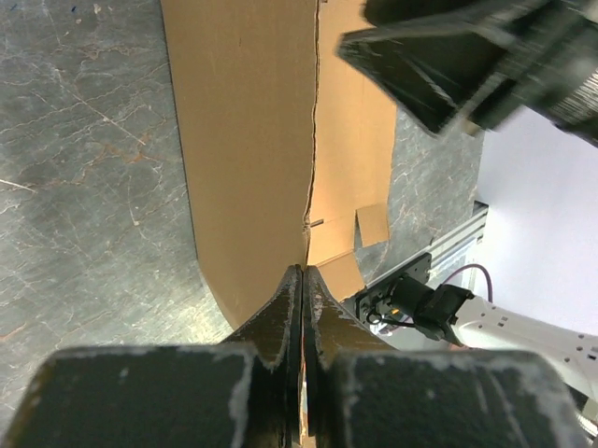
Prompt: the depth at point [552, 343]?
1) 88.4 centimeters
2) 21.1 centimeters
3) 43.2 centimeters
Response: 3)

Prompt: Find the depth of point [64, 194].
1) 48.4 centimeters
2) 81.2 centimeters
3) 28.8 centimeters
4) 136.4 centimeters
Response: 3)

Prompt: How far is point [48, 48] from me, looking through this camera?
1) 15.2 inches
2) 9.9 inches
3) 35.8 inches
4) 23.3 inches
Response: 2)

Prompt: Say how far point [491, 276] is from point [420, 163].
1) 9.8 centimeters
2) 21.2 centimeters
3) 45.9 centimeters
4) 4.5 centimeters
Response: 3)

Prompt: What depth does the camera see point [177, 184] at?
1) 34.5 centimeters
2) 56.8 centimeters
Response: 1)

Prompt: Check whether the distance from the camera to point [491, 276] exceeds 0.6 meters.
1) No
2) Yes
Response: 2)

